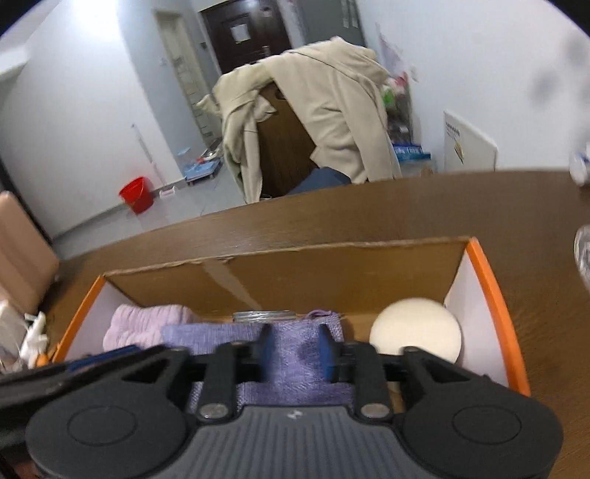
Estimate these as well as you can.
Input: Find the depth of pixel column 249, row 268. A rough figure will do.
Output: approximately 8 inches
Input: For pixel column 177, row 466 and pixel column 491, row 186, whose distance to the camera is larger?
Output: pixel column 491, row 186
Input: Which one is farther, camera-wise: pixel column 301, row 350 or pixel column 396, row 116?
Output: pixel column 396, row 116
